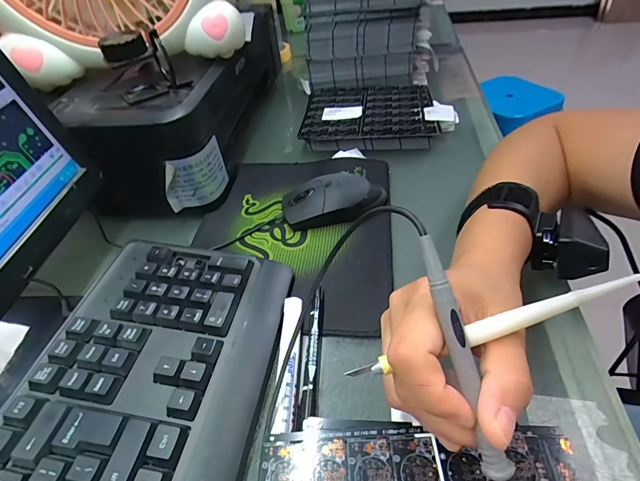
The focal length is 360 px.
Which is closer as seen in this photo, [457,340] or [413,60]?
[457,340]

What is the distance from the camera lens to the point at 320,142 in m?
0.484

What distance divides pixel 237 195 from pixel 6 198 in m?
0.220

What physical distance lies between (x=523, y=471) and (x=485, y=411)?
65 mm

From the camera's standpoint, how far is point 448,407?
155 mm

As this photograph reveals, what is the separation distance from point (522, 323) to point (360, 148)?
14.04 inches

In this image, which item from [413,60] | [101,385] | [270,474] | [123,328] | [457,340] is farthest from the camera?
[413,60]

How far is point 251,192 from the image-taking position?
44.4 cm

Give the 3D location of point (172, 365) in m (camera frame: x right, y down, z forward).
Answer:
(-0.103, 0.087, 0.250)

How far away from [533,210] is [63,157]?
15.86 inches

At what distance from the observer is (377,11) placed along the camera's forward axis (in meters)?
0.535

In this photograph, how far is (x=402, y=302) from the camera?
194mm

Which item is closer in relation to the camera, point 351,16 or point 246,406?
point 246,406

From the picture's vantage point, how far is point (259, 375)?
262 mm

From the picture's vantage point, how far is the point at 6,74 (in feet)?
0.933

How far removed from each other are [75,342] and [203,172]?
0.657 feet

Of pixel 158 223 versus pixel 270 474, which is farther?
pixel 158 223

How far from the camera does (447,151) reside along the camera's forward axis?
494 mm

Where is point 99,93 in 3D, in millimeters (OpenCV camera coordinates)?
(-229, -153, 370)

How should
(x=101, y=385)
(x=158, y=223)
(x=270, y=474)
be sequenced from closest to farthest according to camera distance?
1. (x=270, y=474)
2. (x=101, y=385)
3. (x=158, y=223)

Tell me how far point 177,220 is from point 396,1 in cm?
45.1

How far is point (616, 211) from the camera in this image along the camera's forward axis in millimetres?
316

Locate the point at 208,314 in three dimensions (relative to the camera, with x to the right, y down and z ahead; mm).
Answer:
(-87, 58, 278)
